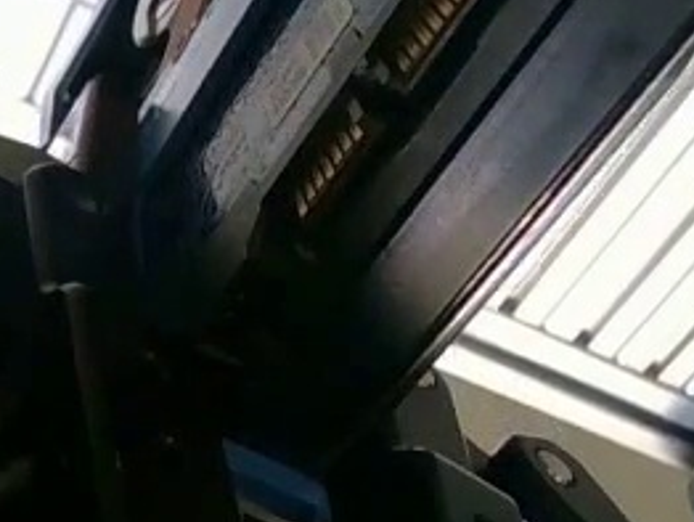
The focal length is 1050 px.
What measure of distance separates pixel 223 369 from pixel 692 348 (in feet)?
1.362

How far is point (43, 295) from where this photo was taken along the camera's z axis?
9.3 cm

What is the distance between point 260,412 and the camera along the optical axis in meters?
0.109

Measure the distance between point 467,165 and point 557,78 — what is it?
0.037ft

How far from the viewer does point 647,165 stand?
0.435 m

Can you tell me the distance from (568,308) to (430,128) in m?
0.375

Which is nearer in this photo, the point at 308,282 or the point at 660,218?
the point at 308,282

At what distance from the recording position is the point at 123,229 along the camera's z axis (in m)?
0.113

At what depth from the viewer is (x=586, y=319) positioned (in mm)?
470

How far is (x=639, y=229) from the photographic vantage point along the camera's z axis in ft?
1.476

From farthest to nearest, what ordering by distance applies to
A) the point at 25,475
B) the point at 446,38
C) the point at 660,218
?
the point at 660,218, the point at 446,38, the point at 25,475

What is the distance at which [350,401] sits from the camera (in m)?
0.108

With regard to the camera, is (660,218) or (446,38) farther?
(660,218)

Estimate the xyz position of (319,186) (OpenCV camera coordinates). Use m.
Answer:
(-0.003, -0.008, 0.107)

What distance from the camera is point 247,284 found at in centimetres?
10.7

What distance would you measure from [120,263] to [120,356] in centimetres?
2.1

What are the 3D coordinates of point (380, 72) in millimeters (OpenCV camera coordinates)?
(3, -18, 104)

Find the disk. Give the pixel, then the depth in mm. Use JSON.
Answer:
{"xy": [372, 54], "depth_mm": 104}
